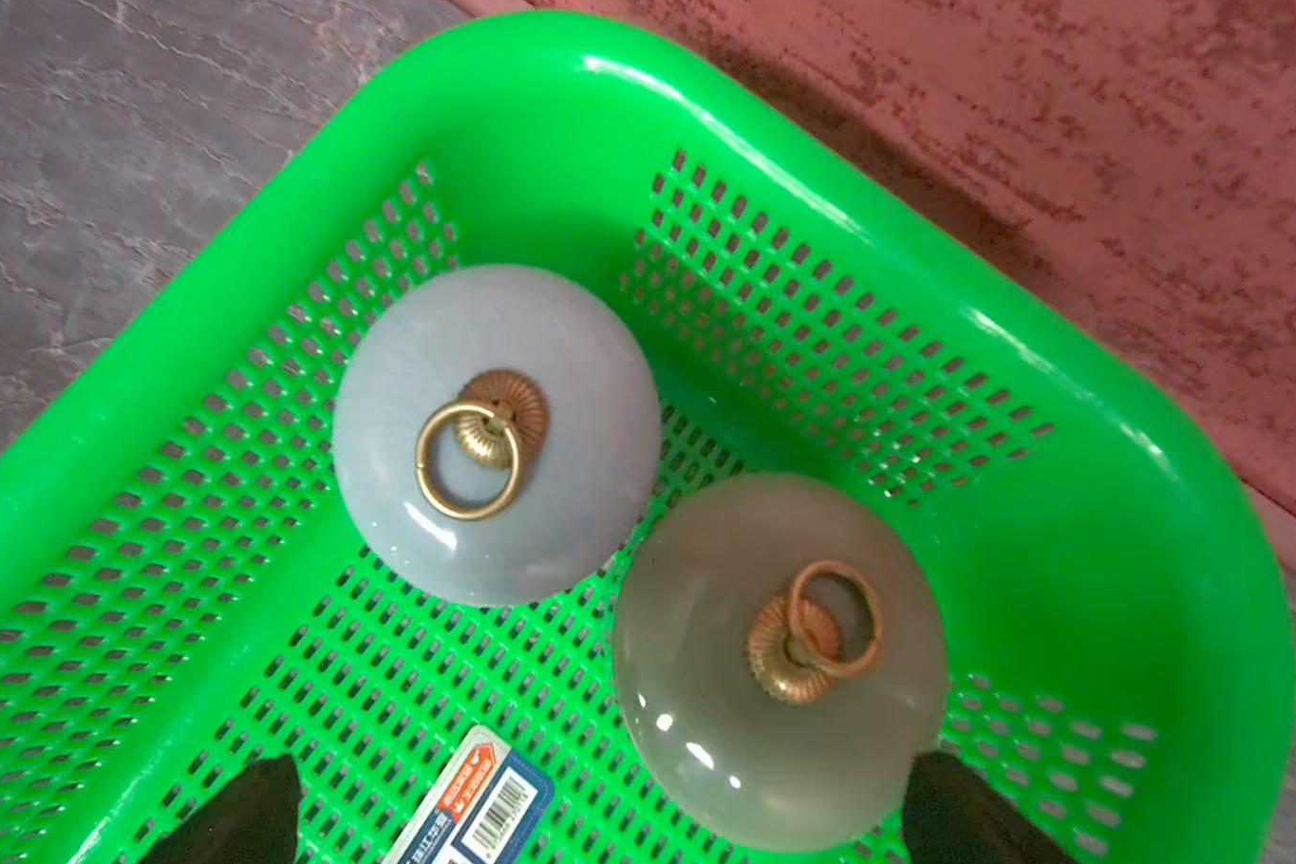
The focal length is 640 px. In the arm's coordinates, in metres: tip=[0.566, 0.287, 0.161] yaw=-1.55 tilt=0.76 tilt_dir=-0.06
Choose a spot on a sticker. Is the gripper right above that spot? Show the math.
Sticker: at (472, 835)
Spot straight below the gripper: (563, 709)
Gap right in the picture ≈ -0.030 m
Gap up in the picture ≈ -0.036 m
Picture right, in the arm's axes = (cos(yaw), sin(yaw)) = (cos(-1.55), sin(-1.55)) = (0.021, -1.000)
Picture up, in the arm's axes = (-sin(yaw), cos(yaw)) = (1.000, 0.021)
Move = gap right × picture right + gap up × picture up = -0.030 × (0.021, -1.000) + (-0.036) × (1.000, 0.021) = (-0.037, 0.029) m
Goal = tip + move = (0.566, 0.287) + (-0.037, 0.029) = (0.529, 0.316) m
Distance to move = √((-0.037)² + 0.029²) = 0.047 m
Lined up (within 0.02 m)? 0.047 ≥ 0.02, so no
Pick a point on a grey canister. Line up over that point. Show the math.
Grey canister: at (497, 431)
Spot straight below the gripper: (563, 709)
Gap right in the picture ≈ -0.020 m
Gap up in the picture ≈ 0.063 m
Picture right, in the arm's axes = (cos(yaw), sin(yaw)) = (cos(-1.55), sin(-1.55)) = (0.021, -1.000)
Picture up, in the arm's axes = (-sin(yaw), cos(yaw)) = (1.000, 0.021)
Move = gap right × picture right + gap up × picture up = -0.020 × (0.021, -1.000) + 0.063 × (1.000, 0.021) = (0.063, 0.021) m
Goal = tip + move = (0.566, 0.287) + (0.063, 0.021) = (0.629, 0.308) m
Distance to move = √(0.063² + 0.021²) = 0.066 m
Already lined up (within 0.02 m)? 0.066 ≥ 0.02, so no
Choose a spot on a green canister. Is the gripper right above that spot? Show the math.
Green canister: at (778, 659)
Spot straight below the gripper: (563, 709)
Gap right in the picture ≈ 0.043 m
Gap up in the picture ≈ 0.018 m
Picture right, in the arm's axes = (cos(yaw), sin(yaw)) = (cos(-1.55), sin(-1.55)) = (0.021, -1.000)
Picture up, in the arm's axes = (-sin(yaw), cos(yaw)) = (1.000, 0.021)
Move = gap right × picture right + gap up × picture up = 0.043 × (0.021, -1.000) + 0.018 × (1.000, 0.021) = (0.019, -0.043) m
Goal = tip + move = (0.566, 0.287) + (0.019, -0.043) = (0.585, 0.244) m
Distance to move = √(0.019² + (-0.043)²) = 0.047 m
Lined up (within 0.02 m)? 0.047 ≥ 0.02, so no
